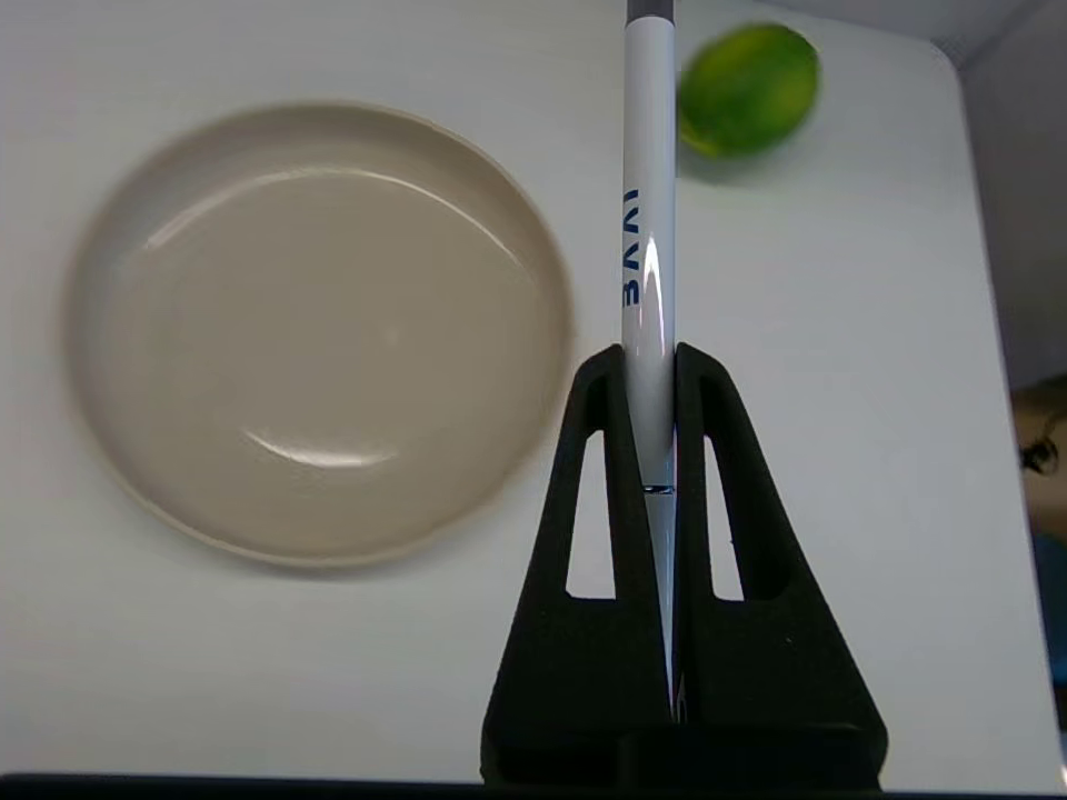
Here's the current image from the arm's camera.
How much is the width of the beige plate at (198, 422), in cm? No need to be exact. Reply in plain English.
The real-world width of the beige plate at (198, 422) is close to 23 centimetres.
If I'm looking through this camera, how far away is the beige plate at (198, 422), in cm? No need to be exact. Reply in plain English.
Seen from the camera, the beige plate at (198, 422) lies at a depth of 33 centimetres.
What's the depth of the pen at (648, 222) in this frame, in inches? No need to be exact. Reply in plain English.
The camera sees the pen at (648, 222) at a depth of 6 inches.
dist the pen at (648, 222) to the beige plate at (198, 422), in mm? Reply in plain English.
The segment joining the pen at (648, 222) and the beige plate at (198, 422) has a length of 269 millimetres.
